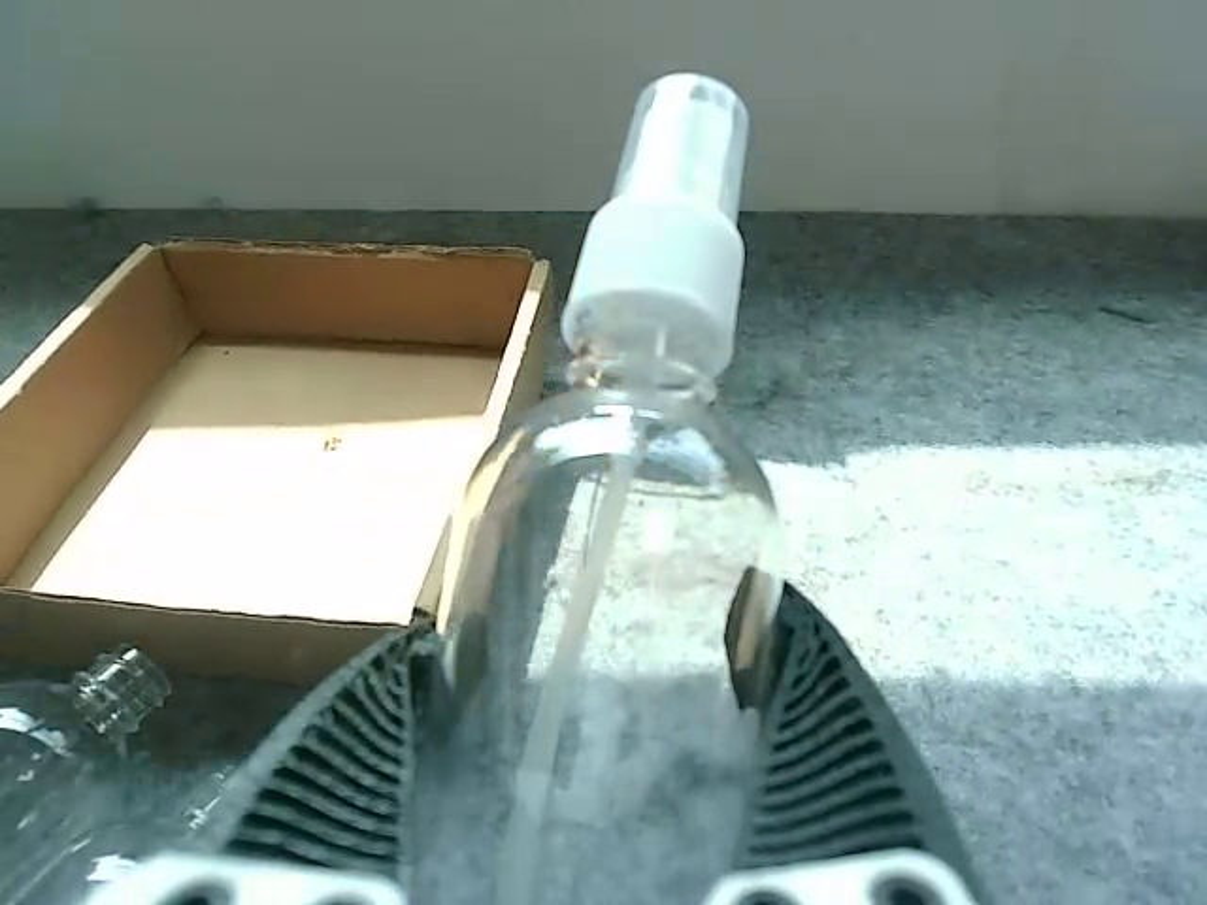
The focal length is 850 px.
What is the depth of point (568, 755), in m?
0.10
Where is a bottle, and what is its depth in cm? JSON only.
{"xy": [610, 602], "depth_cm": 10.1}
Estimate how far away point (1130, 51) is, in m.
0.40
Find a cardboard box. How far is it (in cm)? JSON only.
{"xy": [246, 438], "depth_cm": 30.3}
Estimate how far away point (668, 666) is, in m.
0.10
